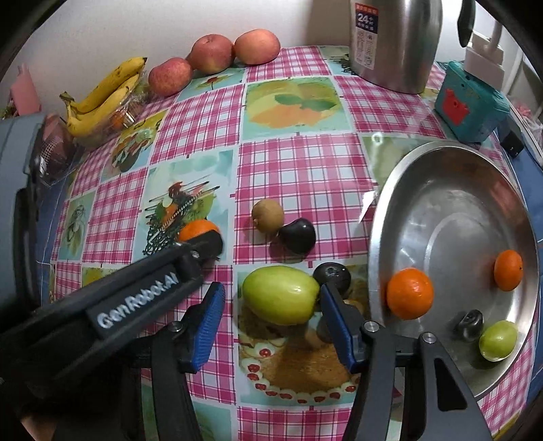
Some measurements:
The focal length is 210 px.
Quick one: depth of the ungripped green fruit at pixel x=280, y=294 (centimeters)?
12.0 cm
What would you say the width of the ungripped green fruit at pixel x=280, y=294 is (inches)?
1.9 in
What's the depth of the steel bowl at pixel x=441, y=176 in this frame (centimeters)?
14.4 cm
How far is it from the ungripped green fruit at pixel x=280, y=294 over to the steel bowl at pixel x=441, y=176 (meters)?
0.183 m
